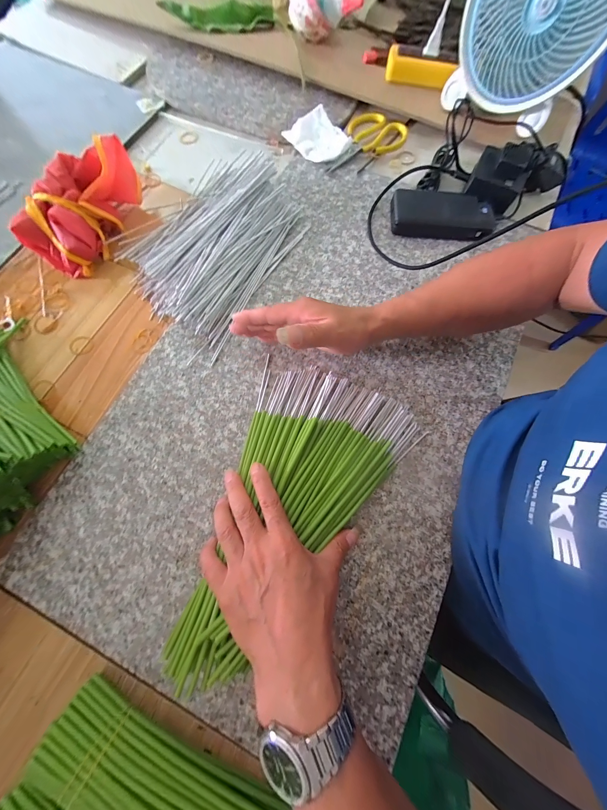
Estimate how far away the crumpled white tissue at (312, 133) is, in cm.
46.1
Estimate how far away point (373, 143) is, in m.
0.458
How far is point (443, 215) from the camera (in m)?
0.390
